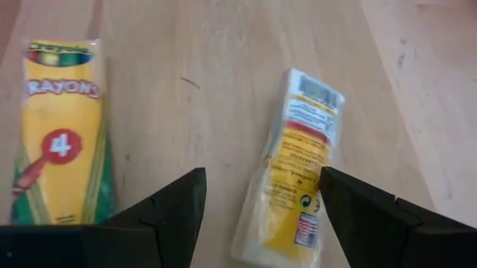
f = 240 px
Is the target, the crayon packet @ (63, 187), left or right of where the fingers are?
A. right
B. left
B. left
